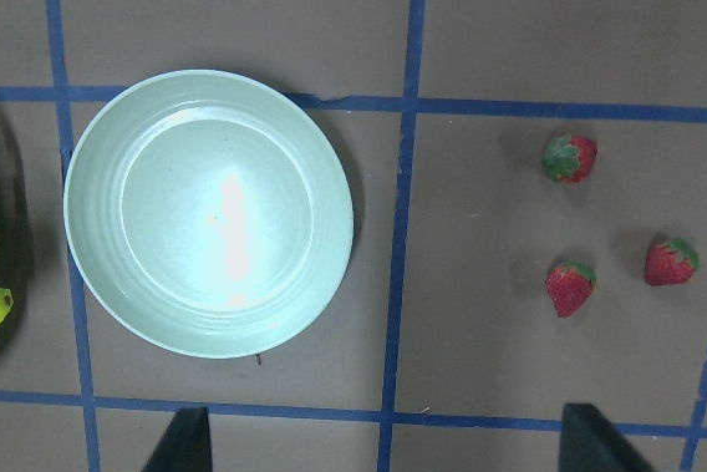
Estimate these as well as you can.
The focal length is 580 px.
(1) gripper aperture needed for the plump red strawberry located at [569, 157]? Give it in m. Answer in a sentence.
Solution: The real width of the plump red strawberry located at [569, 157] is roughly 0.030 m.
